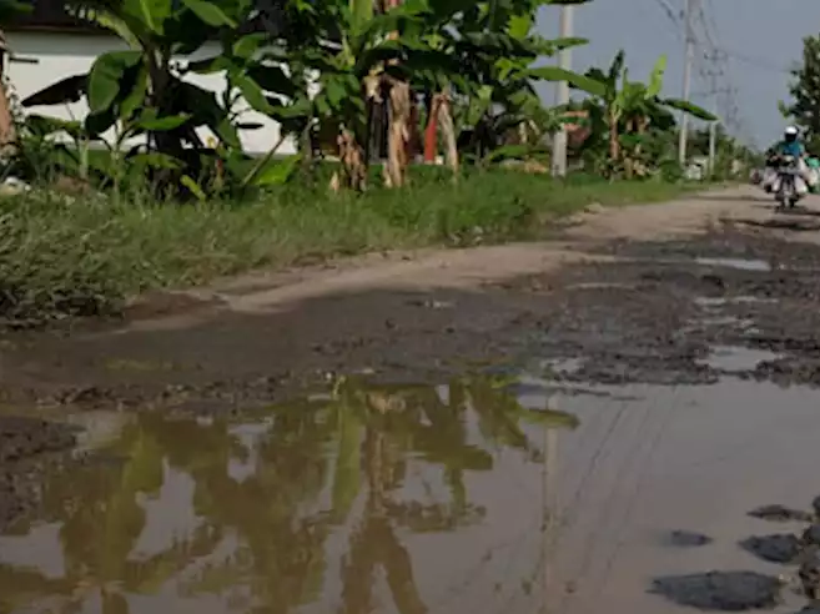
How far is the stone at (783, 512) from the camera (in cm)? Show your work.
Edges: (749, 512), (811, 517)
Real size ≈ 18.6 cm
Size in pixels = √((811 − 749)² + (517 − 512)²) = 62 px
Focal length ≈ 1520 px
Distance from the camera = focal length × real size ÷ size in pixels = 1520 × 18.6 ÷ 62 = 456.0 cm
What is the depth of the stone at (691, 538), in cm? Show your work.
Edges: (666, 536), (711, 541)
Real size ≈ 12.8 cm
Size in pixels = √((711 − 666)² + (541 − 536)²) = 45 px
Distance from the camera = focal length × real size ÷ size in pixels = 1520 × 12.8 ÷ 45 = 432.4 cm
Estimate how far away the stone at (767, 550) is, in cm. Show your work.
Edges: (740, 545), (801, 545)
Real size ≈ 16.4 cm
Size in pixels = 801 − 740 = 61 px
Distance from the camera = focal length × real size ÷ size in pixels = 1520 × 16.4 ÷ 61 = 408.7 cm
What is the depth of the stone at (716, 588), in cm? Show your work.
Edges: (650, 589), (781, 589)
Real size ≈ 32.2 cm
Size in pixels = 781 − 650 = 131 px
Distance from the camera = focal length × real size ÷ size in pixels = 1520 × 32.2 ÷ 131 = 373.6 cm
